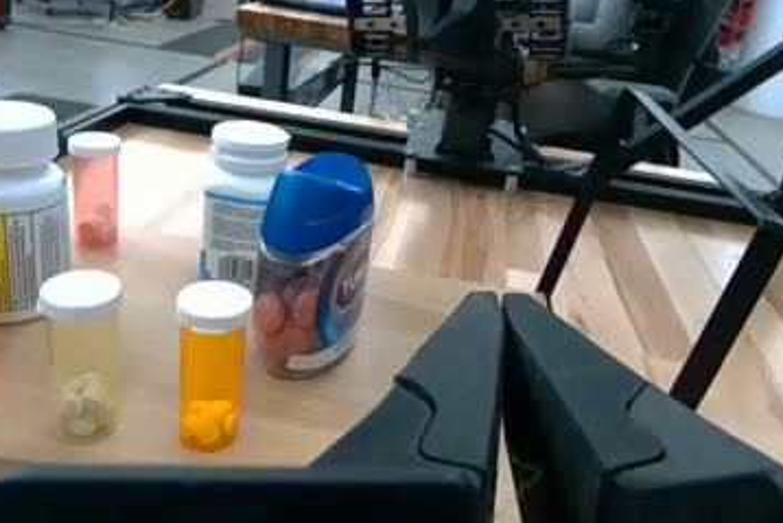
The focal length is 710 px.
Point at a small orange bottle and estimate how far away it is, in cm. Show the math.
Location: (215, 300)
Edge pixels: (214, 283), (214, 449)
Size in pixels = 449 - 283 = 166 px
Actual size: about 6.4 cm
Depth = focal length * actual size / size in pixels = 710 * 6.4 / 166 = 27.4 cm
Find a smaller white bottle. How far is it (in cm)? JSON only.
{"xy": [1, 178], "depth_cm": 30.0}
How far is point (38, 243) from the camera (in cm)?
31.5
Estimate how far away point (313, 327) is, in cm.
30.6
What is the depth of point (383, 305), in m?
0.390
